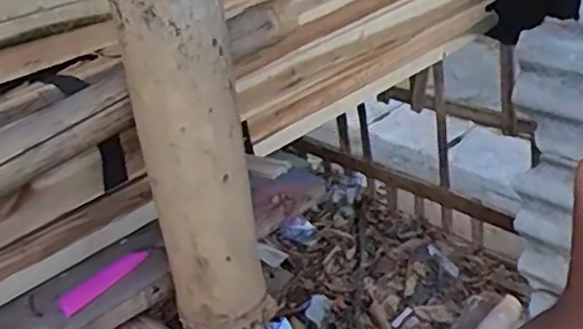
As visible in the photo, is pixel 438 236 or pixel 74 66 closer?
pixel 74 66

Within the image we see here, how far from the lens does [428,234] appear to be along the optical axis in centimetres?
152.9

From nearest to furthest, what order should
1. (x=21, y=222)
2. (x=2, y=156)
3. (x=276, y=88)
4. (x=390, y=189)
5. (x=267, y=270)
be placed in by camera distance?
(x=2, y=156)
(x=21, y=222)
(x=276, y=88)
(x=267, y=270)
(x=390, y=189)

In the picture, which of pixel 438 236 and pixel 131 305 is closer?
pixel 131 305

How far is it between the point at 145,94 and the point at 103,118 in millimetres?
66

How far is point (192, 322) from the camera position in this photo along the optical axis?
63.6 centimetres

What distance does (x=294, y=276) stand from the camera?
147.8 centimetres

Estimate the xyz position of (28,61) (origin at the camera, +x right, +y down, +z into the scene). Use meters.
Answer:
(-0.245, -0.097, 0.633)

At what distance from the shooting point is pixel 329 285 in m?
1.453

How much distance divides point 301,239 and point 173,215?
99.9cm

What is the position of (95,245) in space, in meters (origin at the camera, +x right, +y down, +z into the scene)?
(-0.209, 0.086, 0.730)

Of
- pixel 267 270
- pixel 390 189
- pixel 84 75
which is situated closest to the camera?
pixel 84 75

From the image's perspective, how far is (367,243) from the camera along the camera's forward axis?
1575mm

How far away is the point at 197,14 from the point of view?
1.599ft

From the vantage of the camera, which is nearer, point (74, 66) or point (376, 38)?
point (74, 66)

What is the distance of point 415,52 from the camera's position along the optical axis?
3.431ft

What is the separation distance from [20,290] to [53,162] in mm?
201

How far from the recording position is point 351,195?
171.4cm

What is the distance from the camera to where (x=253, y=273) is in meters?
0.631

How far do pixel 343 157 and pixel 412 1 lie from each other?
0.834 meters

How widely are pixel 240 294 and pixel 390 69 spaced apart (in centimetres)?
51.9

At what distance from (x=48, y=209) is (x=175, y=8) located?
0.248m

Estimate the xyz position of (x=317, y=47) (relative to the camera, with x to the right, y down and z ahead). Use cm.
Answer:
(3.3, -14.2, 79.3)
